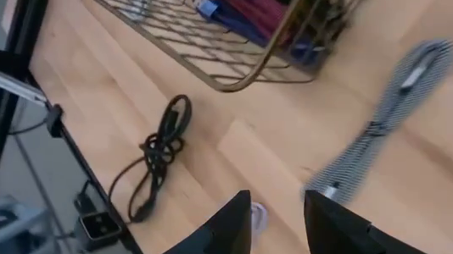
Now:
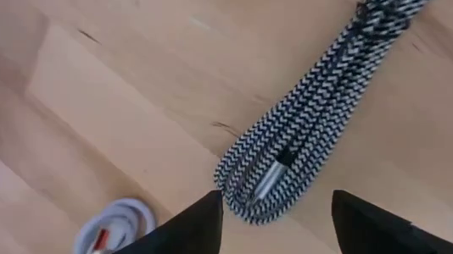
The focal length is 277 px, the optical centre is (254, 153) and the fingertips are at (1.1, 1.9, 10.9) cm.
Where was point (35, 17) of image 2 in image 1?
[229, 116]
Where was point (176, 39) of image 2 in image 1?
[290, 128]
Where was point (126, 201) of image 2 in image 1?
[255, 203]
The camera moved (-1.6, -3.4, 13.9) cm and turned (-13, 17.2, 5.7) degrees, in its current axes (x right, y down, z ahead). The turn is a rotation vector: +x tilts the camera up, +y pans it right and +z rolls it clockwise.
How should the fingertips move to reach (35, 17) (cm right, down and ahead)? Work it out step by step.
In image 1: (229, 116)
Lens distortion: small
With the camera's turn undone = (229, 116) rotated by (13, -17.2, -5.7) degrees = (128, 50)
Parallax in x = 128 - 35 = 93 px
Pixels from centre = 128 - 254 = -126 px
Depth = (focal length * move right - pixels from centre * move ahead) / parallax = (277 * (-1.6) - (-126) * 13.9) / 93 = (-443.2 - (-1751.4)) / 93 = 1308.2 / 93 = 14.1 cm
Right of the camera ~ -11.3 cm
Down from the camera ~ -7.0 cm
Offset = (right, down, depth) - fingertips = (-11.3, -7.0, 14.1) - (1.1, 1.9, 10.9) = (-12.4, -8.9, 3.2) cm
Between the fingers? no
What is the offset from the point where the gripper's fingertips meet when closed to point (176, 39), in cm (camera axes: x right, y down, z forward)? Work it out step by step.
In image 1: (290, 128)
Lens distortion: small
With the camera's turn undone = (290, 128) rotated by (13, -17.2, -5.7) degrees = (200, 62)
Parallax in x = 200 - 176 = 24 px
Pixels from centre = 200 - 254 = -54 px
Depth = (focal length * move right - pixels from centre * move ahead) / parallax = (277 * (-1.6) - (-54) * 13.9) / 24 = (-443.2 - (-750.6)) / 24 = 307.4 / 24 = 12.8 cm
Right of the camera = (x - centre x) * depth / focal length = (176 - 254) * 12.8 / 277 = -3.6 cm
Down from the camera = (y - centre y) * depth / focal length = (39 - 153) * 12.8 / 277 = -5.3 cm
Offset = (right, down, depth) - fingertips = (-3.6, -5.3, 12.8) - (1.1, 1.9, 10.9) = (-4.7, -7.2, 1.9) cm
Between the fingers? no
